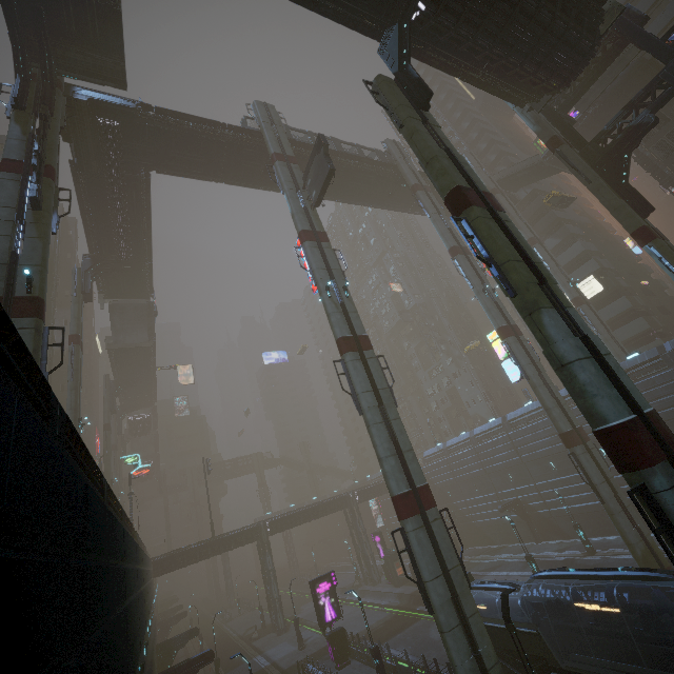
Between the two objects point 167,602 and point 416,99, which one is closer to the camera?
point 416,99

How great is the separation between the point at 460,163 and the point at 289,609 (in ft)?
221

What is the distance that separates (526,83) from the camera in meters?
20.7

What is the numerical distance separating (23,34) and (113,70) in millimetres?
4488

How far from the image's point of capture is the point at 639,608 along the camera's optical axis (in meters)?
12.1

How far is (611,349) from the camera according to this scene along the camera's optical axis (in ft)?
113

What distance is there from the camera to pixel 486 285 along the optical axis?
98.6ft

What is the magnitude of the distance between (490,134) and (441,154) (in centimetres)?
5290

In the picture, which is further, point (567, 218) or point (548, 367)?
point (548, 367)

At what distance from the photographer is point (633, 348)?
1612 inches

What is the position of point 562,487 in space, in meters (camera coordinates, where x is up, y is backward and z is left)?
(-16.38, -36.78, -24.65)

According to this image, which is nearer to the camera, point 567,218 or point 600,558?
point 600,558

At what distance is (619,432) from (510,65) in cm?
1999

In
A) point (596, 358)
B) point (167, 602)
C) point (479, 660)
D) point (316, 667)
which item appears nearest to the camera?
point (596, 358)

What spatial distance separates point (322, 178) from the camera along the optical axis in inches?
930

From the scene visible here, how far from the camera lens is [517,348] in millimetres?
27047

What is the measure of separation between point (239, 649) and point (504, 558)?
32414 mm

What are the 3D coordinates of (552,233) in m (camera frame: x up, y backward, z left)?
(14.81, -48.12, -30.75)

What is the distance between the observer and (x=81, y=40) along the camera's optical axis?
854 inches

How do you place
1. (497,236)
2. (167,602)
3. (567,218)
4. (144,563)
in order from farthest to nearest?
(167,602) → (567,218) → (144,563) → (497,236)

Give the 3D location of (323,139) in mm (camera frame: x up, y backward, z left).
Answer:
(13770, -23500, 918)

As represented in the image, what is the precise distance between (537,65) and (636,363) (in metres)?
26.9

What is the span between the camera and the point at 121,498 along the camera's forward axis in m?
61.1
